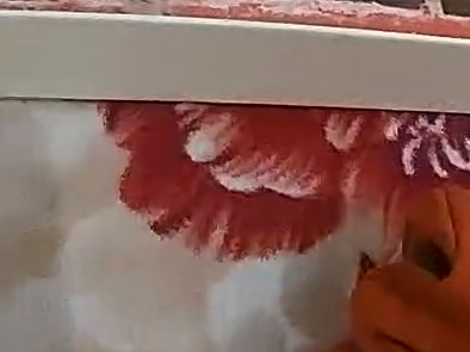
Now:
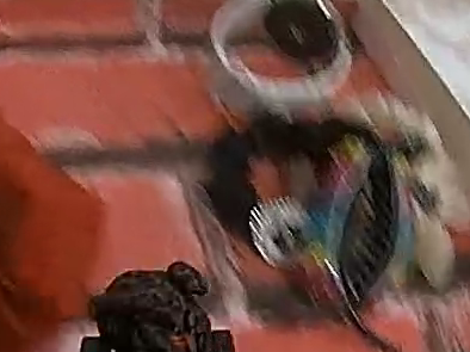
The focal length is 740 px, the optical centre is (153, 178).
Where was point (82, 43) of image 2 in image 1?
out of view
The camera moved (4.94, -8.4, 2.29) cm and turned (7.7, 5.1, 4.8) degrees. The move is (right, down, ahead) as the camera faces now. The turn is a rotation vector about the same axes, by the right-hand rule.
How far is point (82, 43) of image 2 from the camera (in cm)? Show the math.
In image 1: out of view, so can't triangulate
Depth by eye ≈ 35.9 cm
